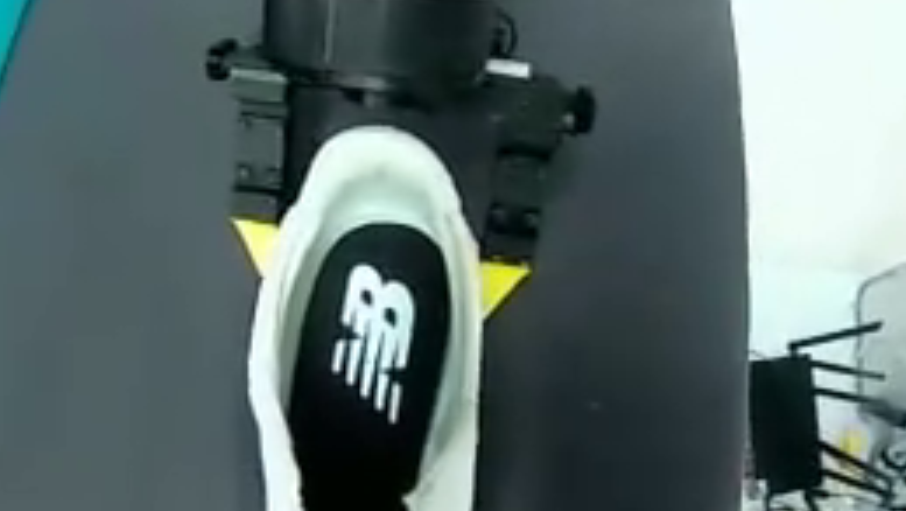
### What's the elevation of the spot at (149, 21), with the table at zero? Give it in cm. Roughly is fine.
0 centimeters

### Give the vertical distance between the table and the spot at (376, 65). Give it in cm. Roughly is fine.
16 centimeters

